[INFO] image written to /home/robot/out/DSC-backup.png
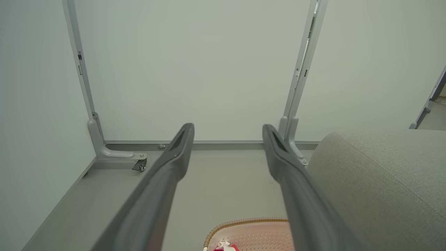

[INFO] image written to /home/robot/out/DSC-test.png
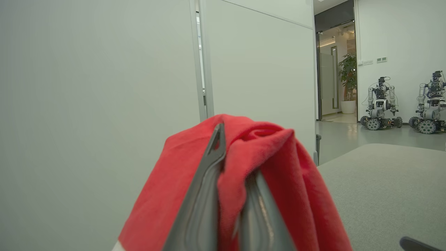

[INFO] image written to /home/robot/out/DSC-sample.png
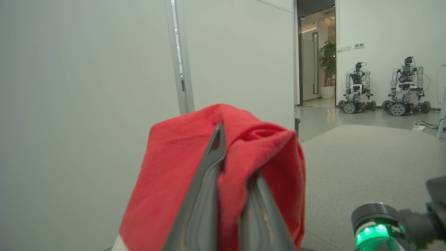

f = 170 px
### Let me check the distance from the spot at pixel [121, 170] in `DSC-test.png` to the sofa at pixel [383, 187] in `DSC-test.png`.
Approximately 938 mm.

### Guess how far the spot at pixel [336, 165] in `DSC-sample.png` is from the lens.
Approximately 604 mm.

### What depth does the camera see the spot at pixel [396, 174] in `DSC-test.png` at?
Approximately 626 mm.

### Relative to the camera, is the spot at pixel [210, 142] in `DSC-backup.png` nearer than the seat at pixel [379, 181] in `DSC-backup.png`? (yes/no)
No.

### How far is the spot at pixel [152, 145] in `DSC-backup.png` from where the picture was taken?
Approximately 915 mm.

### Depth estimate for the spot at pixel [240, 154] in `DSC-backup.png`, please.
Approximately 966 mm.

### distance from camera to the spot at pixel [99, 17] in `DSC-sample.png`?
Approximately 596 mm.

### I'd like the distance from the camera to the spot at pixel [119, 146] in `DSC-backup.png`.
Approximately 871 mm.

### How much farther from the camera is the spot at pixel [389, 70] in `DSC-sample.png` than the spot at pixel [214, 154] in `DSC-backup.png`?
1964 mm.

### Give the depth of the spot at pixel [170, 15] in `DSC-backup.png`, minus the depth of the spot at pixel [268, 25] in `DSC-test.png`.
-389 mm.

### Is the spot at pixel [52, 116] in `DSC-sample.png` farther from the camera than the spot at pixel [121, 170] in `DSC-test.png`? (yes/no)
No.

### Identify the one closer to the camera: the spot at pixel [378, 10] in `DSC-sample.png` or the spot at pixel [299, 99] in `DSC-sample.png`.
The spot at pixel [378, 10] in `DSC-sample.png`.

